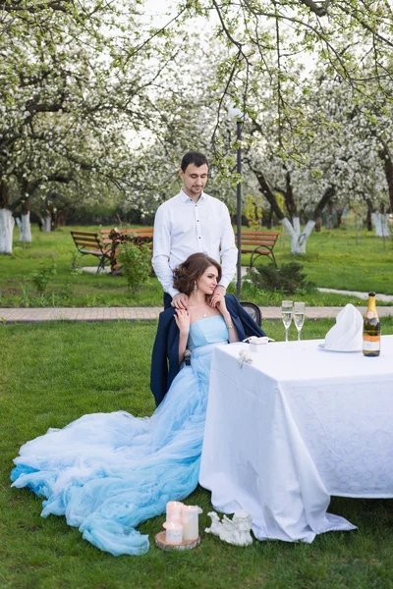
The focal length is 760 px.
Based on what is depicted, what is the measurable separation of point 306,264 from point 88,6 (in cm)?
1007

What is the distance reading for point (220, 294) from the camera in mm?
4758

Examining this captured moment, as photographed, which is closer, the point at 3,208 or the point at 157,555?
the point at 157,555

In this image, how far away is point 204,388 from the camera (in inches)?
182

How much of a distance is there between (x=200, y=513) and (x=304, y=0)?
4.30m

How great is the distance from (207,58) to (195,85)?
309 centimetres

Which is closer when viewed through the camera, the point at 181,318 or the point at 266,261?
the point at 181,318

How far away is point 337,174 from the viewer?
805 inches

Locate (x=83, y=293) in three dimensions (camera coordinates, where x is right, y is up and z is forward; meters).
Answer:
(-1.95, 0.03, 12.95)

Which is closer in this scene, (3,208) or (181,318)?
(181,318)

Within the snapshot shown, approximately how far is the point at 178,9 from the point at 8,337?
167 inches

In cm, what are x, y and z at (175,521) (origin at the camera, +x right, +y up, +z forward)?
(-10, -107, 356)

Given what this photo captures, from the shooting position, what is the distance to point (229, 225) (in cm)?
534

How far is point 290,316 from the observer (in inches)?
161

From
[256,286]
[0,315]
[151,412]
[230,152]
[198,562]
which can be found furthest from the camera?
[230,152]

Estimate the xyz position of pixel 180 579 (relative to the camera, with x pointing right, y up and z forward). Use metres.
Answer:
(-0.07, -1.21, 3.21)

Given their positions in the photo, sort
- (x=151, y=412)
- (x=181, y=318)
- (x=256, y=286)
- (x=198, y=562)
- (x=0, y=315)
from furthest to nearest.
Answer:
(x=256, y=286) > (x=0, y=315) > (x=151, y=412) > (x=181, y=318) > (x=198, y=562)

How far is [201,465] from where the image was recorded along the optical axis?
411 cm

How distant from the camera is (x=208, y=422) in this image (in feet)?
13.4

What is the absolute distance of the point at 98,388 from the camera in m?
6.92

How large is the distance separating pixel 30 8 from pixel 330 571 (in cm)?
836

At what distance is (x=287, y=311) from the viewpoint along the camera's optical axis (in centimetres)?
409

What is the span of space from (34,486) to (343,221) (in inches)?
2110
